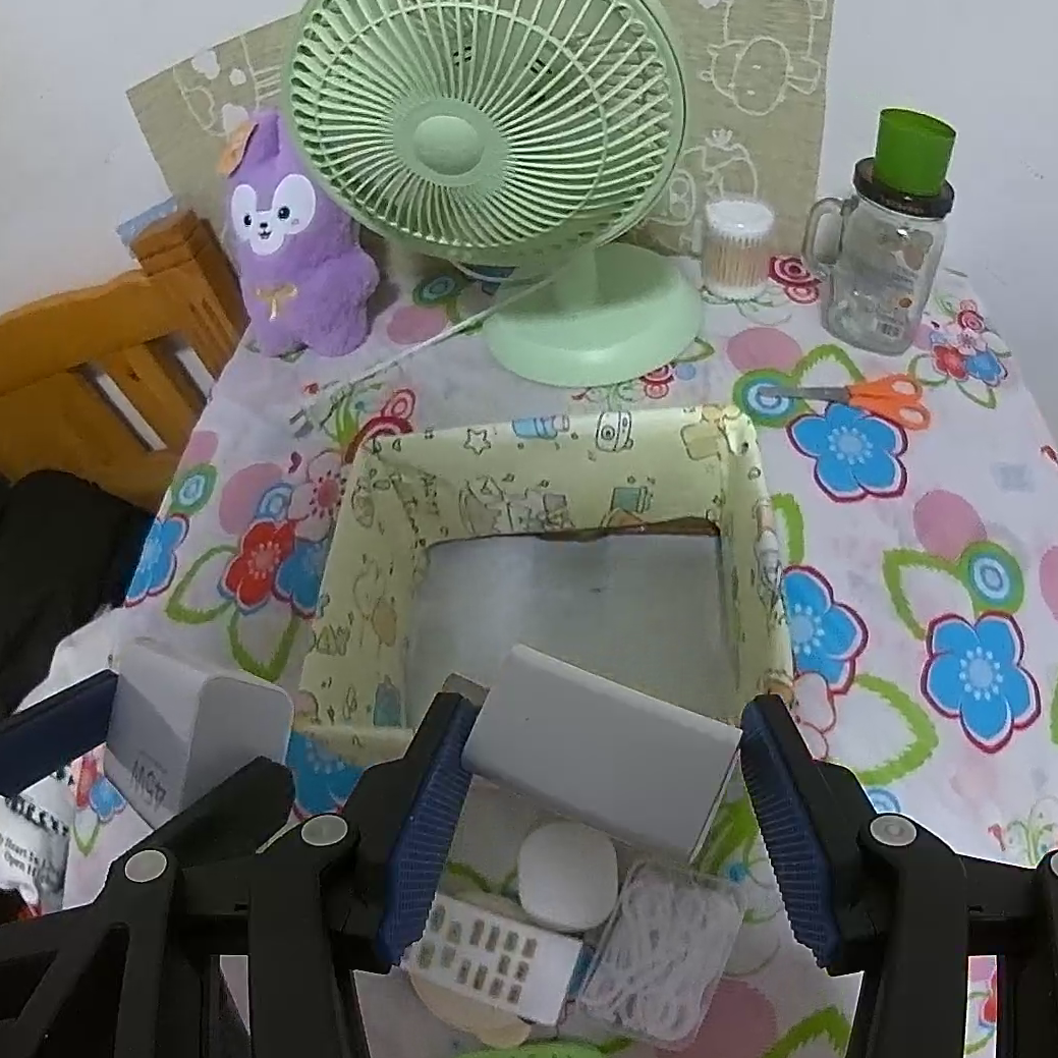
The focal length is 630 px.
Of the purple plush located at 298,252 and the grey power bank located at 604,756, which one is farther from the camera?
The purple plush.
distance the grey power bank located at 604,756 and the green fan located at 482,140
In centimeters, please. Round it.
About 27 centimeters.
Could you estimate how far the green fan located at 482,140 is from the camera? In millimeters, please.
About 244 millimeters.
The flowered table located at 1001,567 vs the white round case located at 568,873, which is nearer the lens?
The white round case.
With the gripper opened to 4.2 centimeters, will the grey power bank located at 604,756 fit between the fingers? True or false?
True.
